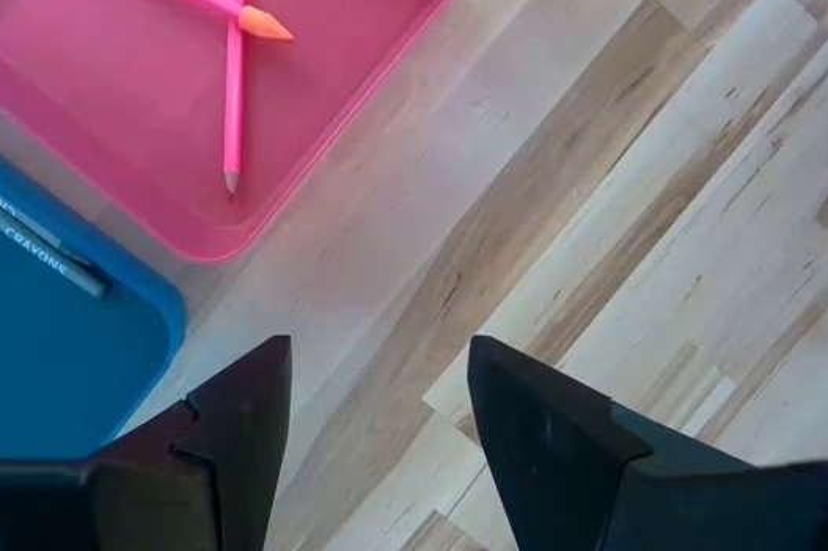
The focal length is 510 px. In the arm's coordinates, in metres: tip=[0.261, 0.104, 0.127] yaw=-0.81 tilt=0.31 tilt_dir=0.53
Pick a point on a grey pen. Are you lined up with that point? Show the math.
Grey pen: pixel (10, 226)
Spot straight below the gripper: (343, 299)
Error right in the image: about -0.154 m
Error up in the image: about 0.035 m
Image right, in the arm's axes = (cos(yaw), sin(yaw)) = (cos(-0.81), sin(-0.81)) = (0.689, -0.724)
Image up, in the arm's axes = (-sin(yaw), cos(yaw)) = (0.724, 0.689)
Move = error right * image right + error up * image up = -0.154 * (0.689, -0.724) + 0.035 * (0.724, 0.689) = (-0.081, 0.136) m
Target = tip + move = (0.261, 0.104) + (-0.081, 0.136) = (0.180, 0.240) m
Length of the move = sqrt((-0.081)^2 + 0.136^2) = 0.158 m
Lined up (within 0.02 m)? 0.158 >= 0.02, so no
